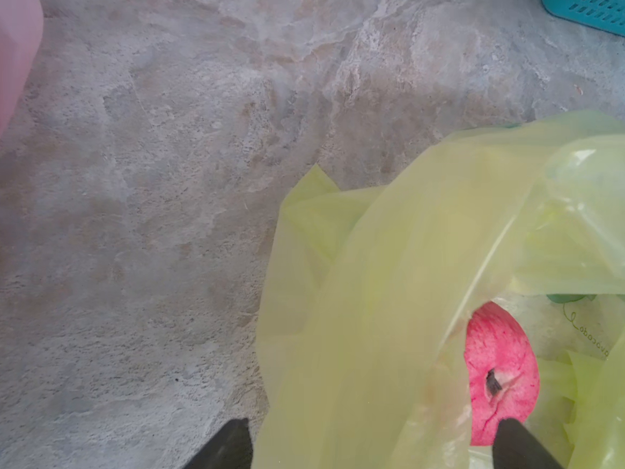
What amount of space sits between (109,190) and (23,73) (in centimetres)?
5.9

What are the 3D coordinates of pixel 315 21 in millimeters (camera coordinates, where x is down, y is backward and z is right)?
(-144, -259, 4)

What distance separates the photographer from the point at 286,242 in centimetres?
22.0

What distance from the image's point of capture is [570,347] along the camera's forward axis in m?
0.23

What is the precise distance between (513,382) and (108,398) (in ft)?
0.63

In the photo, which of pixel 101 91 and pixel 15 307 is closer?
pixel 15 307

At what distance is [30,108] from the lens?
219 mm

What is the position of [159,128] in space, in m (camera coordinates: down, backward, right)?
(-0.058, -0.226, -0.085)

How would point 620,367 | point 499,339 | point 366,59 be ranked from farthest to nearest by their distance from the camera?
1. point 366,59
2. point 620,367
3. point 499,339

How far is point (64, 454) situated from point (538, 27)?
43.3cm

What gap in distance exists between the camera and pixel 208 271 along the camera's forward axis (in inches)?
8.34

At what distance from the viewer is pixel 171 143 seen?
0.738 ft

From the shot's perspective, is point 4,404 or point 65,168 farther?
point 65,168

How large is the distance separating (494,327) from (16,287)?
22.7cm

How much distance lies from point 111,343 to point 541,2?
41.9 cm

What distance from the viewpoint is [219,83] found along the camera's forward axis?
0.781 feet

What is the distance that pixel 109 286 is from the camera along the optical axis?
20.4 centimetres

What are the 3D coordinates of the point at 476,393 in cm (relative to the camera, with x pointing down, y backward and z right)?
(6.7, -15.4, 7.5)

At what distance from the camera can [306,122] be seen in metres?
0.24

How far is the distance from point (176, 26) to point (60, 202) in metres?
0.12

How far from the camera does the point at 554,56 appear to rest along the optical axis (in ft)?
0.96

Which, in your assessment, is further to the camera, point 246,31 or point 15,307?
point 246,31

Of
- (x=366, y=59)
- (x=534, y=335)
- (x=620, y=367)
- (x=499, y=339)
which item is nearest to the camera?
(x=499, y=339)
